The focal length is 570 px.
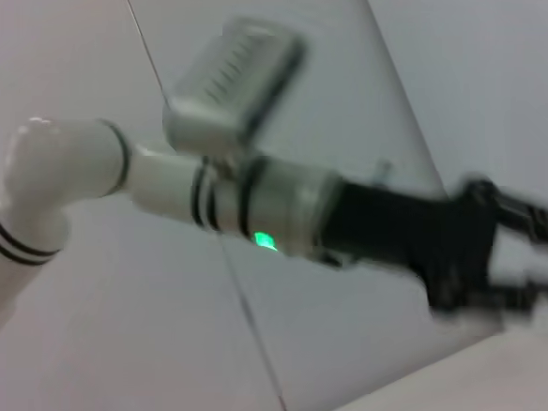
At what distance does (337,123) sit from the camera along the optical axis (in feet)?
3.24

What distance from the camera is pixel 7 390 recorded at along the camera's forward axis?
86.3 centimetres

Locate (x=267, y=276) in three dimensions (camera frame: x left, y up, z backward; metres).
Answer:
(0.010, -0.118, -0.944)

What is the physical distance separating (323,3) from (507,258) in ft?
1.75

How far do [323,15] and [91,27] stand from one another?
392mm

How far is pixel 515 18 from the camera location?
27.65 inches

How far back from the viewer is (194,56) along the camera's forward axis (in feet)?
3.16

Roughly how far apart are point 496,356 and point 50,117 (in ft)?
2.53

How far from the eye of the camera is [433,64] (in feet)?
2.93

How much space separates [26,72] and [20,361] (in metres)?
0.45

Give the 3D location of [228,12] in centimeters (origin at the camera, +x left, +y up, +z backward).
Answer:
(7.8, 33.1, -98.1)

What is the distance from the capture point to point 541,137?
0.72 metres

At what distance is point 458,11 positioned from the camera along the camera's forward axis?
31.57 inches

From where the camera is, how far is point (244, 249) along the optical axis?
94.3cm

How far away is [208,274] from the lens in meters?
0.93

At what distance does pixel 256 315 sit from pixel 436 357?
0.32 metres

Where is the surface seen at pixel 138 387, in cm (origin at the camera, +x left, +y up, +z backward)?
(21.0, -28.2, -89.5)

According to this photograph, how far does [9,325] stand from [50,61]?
0.41 meters
